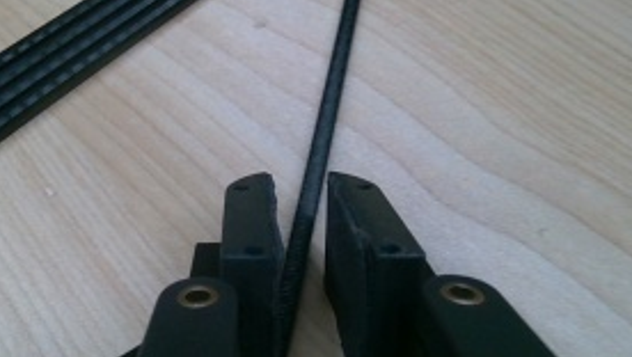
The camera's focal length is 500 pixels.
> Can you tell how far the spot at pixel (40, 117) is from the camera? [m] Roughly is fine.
0.12 metres
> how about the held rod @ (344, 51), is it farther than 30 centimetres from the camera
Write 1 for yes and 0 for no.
0
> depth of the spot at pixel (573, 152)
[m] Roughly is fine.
0.13 metres
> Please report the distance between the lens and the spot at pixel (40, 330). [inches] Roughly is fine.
4 inches
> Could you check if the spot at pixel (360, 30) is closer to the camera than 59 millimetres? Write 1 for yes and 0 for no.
0
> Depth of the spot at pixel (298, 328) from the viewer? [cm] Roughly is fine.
10 centimetres
